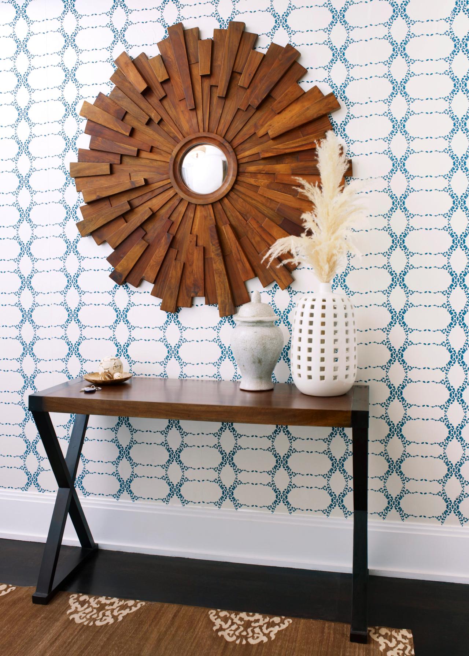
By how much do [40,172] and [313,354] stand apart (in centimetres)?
152

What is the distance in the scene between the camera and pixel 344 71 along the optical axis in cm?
210

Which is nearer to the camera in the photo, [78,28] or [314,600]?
[314,600]

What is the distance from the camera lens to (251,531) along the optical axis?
229 centimetres

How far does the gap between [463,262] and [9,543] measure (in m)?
2.36

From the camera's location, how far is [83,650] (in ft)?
5.66

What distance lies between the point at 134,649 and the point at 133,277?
1.41 metres

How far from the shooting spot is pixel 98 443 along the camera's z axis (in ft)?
8.12

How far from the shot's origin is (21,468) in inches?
102

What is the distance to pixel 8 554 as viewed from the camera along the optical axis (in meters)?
2.39

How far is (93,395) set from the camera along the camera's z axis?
2.00m

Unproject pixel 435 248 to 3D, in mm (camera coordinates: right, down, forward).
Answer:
(788, -311, 2088)

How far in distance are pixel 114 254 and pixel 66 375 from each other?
2.04ft

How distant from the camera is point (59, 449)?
218 cm

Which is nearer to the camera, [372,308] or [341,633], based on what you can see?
[341,633]

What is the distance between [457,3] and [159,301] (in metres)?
1.64

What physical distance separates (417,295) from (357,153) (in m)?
0.61

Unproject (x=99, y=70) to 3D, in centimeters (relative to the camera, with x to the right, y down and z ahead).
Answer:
(-59, -113, 233)

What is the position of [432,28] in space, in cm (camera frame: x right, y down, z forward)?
(75, -114, 203)

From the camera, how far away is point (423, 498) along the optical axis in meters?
2.16
